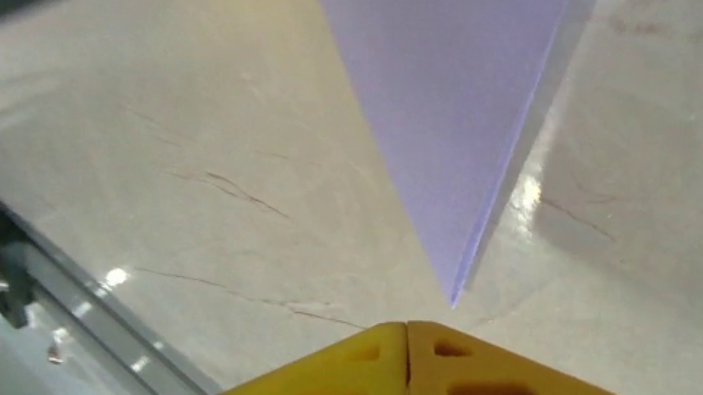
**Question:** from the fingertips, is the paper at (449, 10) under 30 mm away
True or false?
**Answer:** false

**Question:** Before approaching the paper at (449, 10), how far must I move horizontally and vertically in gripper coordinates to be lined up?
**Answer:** right 7 mm, up 49 mm

